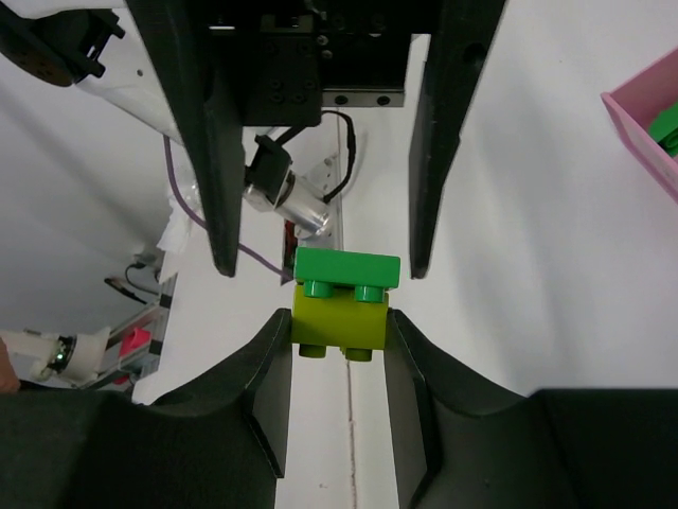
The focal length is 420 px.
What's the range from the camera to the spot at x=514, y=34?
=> It's 52.8 cm away.
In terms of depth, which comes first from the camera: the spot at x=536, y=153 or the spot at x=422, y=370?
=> The spot at x=422, y=370 is nearer.
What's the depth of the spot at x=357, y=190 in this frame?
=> Somewhere near 62.8 cm.
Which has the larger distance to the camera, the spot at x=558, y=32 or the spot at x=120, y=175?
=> The spot at x=120, y=175, I'd say.
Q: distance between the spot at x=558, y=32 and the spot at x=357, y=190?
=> roughly 31.8 cm
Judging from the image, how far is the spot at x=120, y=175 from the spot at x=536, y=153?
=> 111.4 cm or so.
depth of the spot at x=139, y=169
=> 115.1 cm, roughly.
